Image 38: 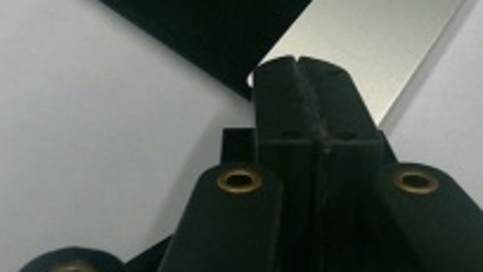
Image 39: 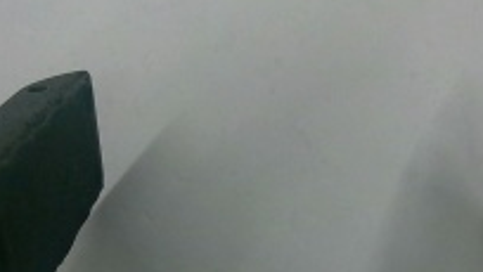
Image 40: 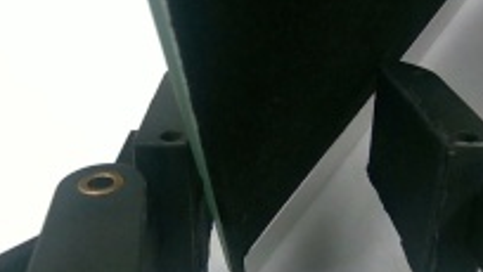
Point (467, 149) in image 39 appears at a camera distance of 0.109 metres.
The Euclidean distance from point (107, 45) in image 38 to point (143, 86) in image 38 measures 0.014 metres.
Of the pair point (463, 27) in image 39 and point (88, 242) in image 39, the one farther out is point (463, 27) in image 39.
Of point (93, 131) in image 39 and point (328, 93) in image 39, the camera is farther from point (328, 93) in image 39.
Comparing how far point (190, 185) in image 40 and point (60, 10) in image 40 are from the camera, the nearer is point (190, 185) in image 40.
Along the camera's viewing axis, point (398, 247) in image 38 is 0.064 metres out.
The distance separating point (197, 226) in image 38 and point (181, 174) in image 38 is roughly 0.041 metres.
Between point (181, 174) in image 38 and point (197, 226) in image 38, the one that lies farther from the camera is point (181, 174) in image 38.
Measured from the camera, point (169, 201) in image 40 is 0.081 metres away.
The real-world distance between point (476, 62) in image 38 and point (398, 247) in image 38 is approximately 0.074 metres.
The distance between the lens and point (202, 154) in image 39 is 0.109 metres.
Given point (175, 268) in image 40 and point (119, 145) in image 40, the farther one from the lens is point (119, 145) in image 40.
